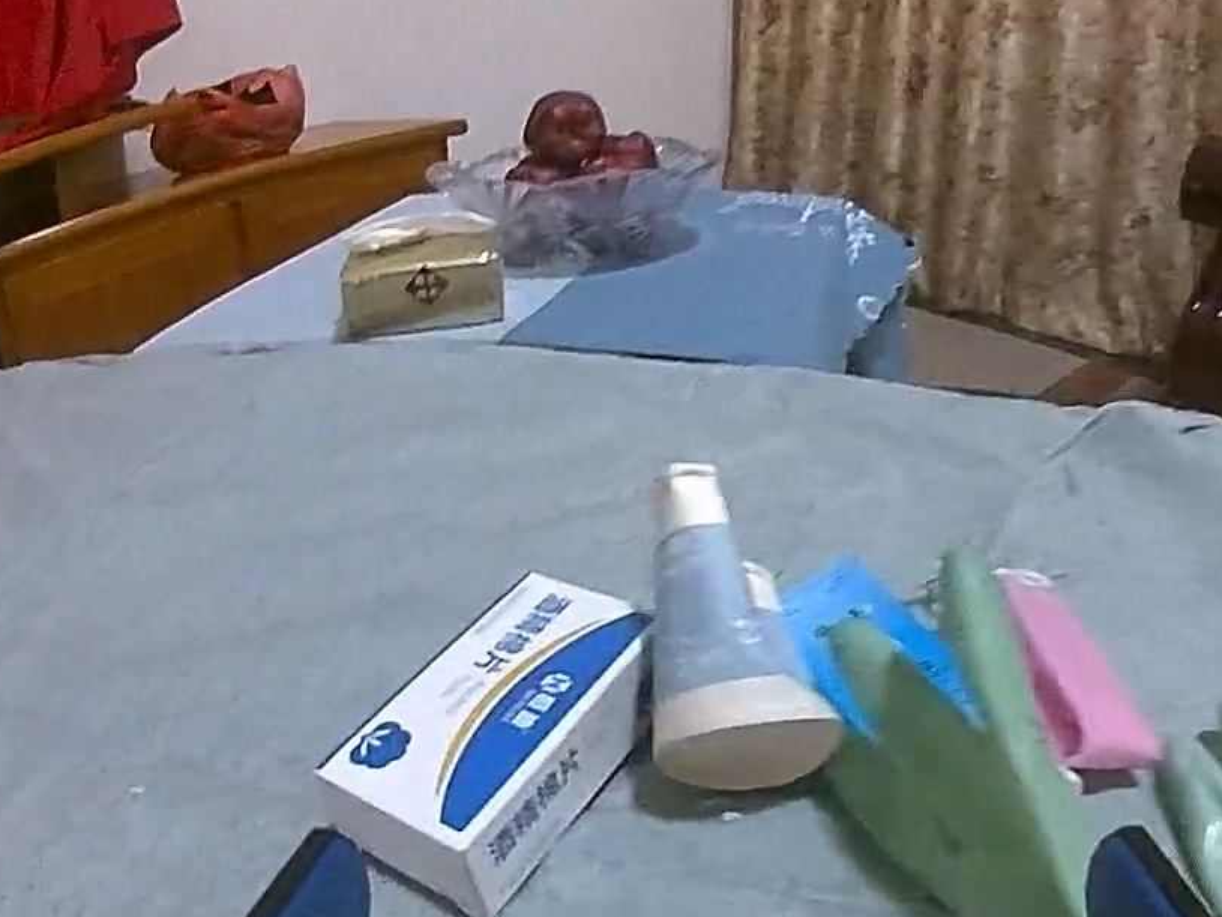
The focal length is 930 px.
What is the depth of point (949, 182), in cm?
214.9
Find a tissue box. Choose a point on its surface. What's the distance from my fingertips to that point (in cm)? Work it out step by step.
Where the fingertips would meet: pixel (726, 835), depth ≈ 13.1 cm
Tissue box: pixel (460, 784), depth ≈ 22.6 cm
Forward = object depth − fingertip depth = 22.6 − 13.1 = 9.5 cm
Right of the fingertips ≈ -6.8 cm
Down from the fingertips ≈ 1.4 cm
Total distance = √(forward² + right² + down²) = √(9.5² + (-6.8)² + 1.4²) = 11.8 cm
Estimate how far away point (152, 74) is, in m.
1.20
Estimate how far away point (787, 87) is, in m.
2.30
